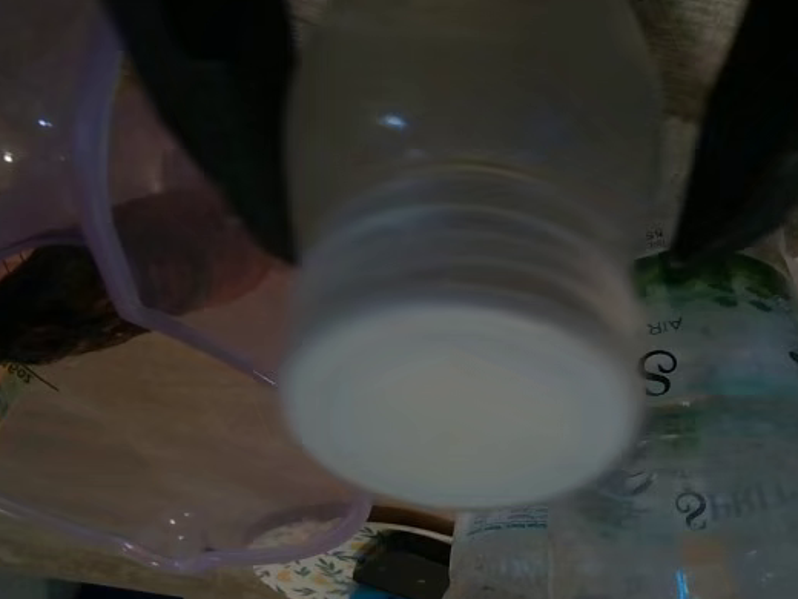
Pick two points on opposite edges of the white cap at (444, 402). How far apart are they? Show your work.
Physical size ≈ 4.1 cm
Edges: (284, 402), (642, 402)
Size in pixels = 642 − 284 = 358 px
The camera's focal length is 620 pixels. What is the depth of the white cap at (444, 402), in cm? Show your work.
Depth = focal length × physical size ÷ size in pixels = 620 × 4.1 ÷ 358 = 7.1 cm
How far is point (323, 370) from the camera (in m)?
0.067
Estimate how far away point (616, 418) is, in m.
0.070
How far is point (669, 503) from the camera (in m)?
0.103
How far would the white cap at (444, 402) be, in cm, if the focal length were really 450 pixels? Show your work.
Depth = focal length × physical size ÷ size in pixels = 450 × 4.1 ÷ 358 = 5.2 cm
